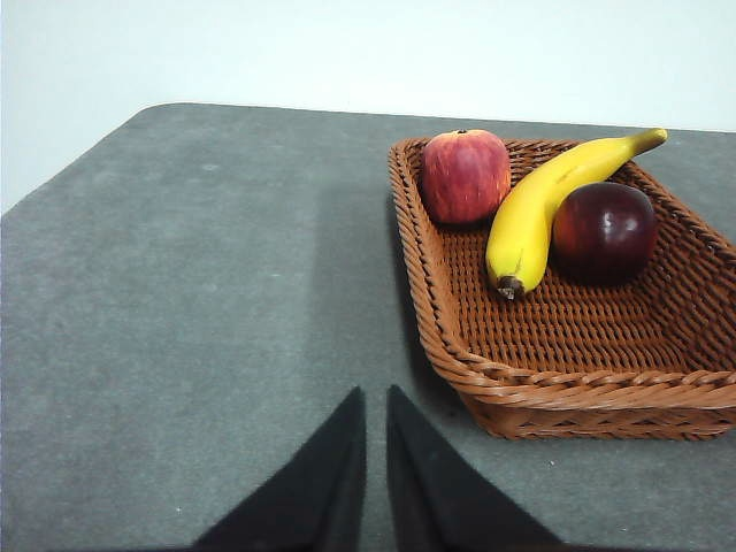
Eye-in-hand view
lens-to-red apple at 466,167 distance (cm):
36.4
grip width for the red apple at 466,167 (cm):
6.4
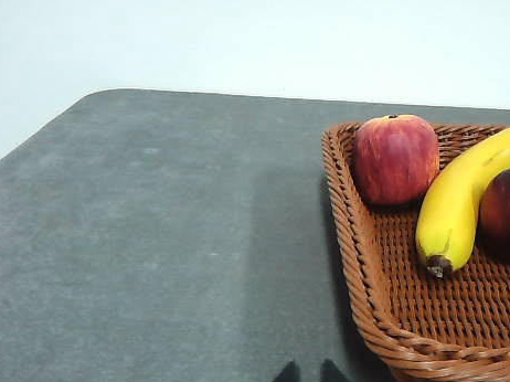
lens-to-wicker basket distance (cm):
28.8
